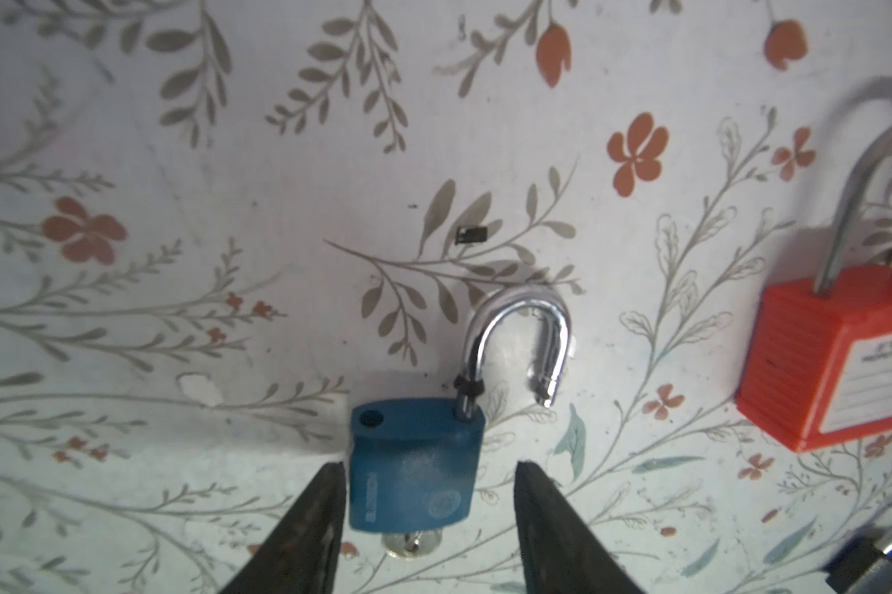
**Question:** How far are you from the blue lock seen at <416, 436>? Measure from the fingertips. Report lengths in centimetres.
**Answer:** 1.5

